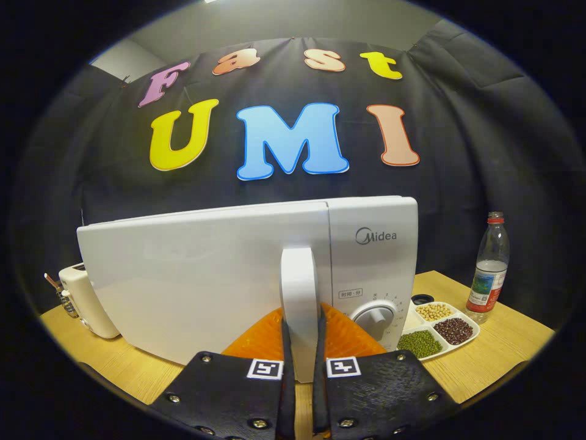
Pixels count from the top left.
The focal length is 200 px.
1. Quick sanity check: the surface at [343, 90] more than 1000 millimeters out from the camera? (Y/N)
N
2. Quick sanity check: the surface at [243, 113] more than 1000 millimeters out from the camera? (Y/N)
N
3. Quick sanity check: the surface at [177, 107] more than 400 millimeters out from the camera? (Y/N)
Y
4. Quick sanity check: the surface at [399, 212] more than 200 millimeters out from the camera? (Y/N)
N
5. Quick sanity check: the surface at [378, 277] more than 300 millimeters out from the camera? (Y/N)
N
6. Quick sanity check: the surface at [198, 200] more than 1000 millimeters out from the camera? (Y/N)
N
